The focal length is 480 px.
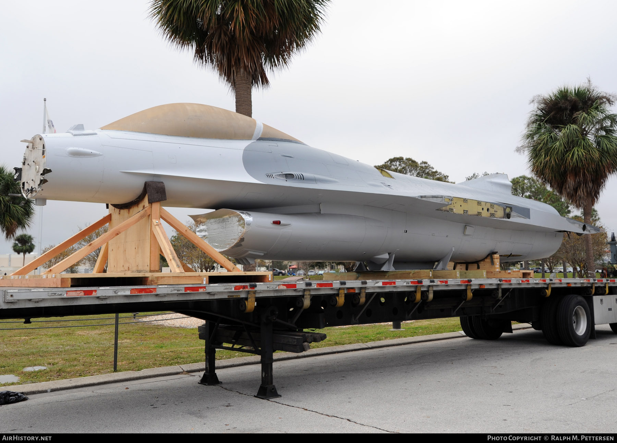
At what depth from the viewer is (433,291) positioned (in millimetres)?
8273

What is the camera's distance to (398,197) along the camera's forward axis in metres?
8.42

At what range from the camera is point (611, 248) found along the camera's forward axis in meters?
15.6

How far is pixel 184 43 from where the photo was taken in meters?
11.9

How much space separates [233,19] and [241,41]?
1.69ft

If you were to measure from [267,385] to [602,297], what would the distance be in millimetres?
9415

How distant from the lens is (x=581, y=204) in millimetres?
17500

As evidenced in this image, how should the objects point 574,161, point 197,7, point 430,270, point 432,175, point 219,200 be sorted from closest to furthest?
point 219,200, point 430,270, point 197,7, point 574,161, point 432,175

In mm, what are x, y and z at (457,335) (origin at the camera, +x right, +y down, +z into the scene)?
(4003, 3070, 12789)

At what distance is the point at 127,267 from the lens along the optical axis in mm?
6277

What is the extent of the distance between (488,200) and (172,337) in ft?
29.1

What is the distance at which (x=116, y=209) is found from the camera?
672 cm

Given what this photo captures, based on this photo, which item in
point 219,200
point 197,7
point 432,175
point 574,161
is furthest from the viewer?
point 432,175

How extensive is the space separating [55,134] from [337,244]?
4.44 m

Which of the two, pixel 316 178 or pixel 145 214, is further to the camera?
pixel 316 178

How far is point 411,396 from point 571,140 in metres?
14.6

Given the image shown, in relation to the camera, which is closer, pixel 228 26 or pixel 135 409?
pixel 135 409

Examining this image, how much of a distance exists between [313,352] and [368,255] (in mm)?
2755

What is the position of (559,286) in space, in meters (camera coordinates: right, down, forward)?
(5.39, 1.39, 10.26)

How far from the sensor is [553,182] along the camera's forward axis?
18.0 meters

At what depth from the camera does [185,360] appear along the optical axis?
30.5 ft

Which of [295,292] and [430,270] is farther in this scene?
[430,270]

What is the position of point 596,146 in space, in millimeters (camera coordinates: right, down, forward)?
(10404, -2695, 17203)
